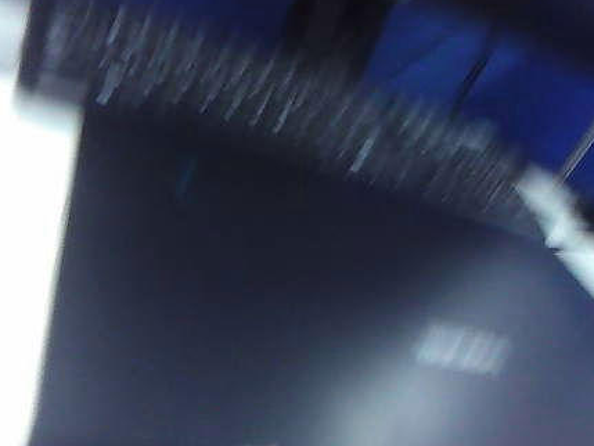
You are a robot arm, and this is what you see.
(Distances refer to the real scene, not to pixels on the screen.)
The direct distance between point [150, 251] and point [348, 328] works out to 3.8 in.
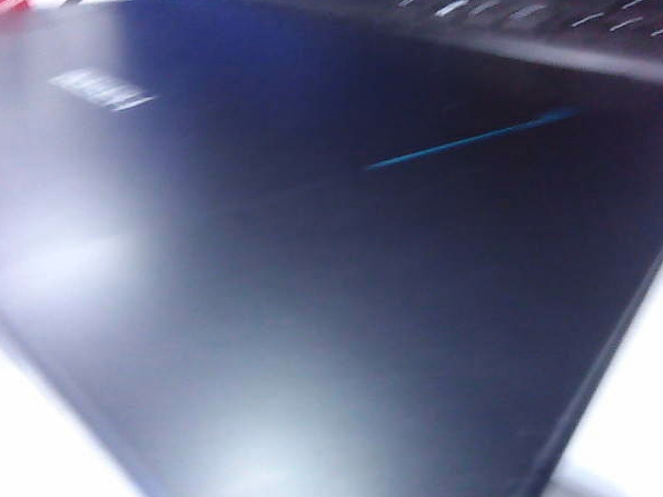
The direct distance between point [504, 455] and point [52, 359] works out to 5.7 in.
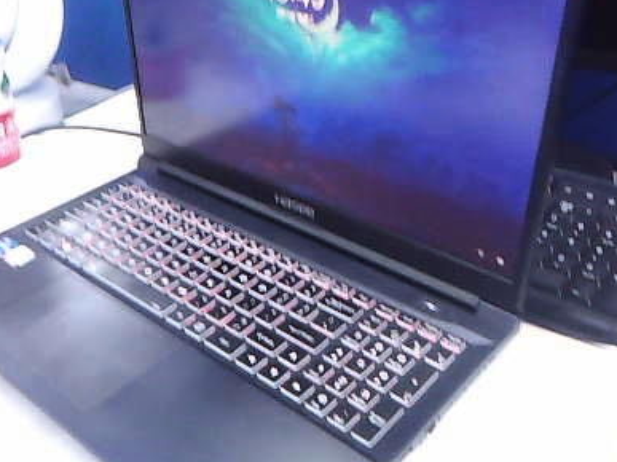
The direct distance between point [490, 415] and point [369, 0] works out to 10.0 in.
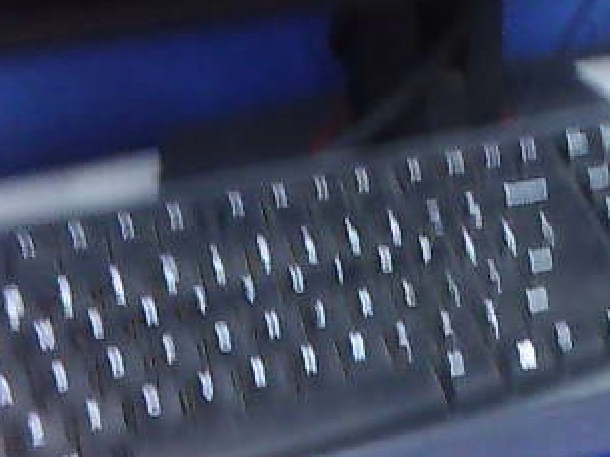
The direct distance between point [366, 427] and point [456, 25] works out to 7.5 in.
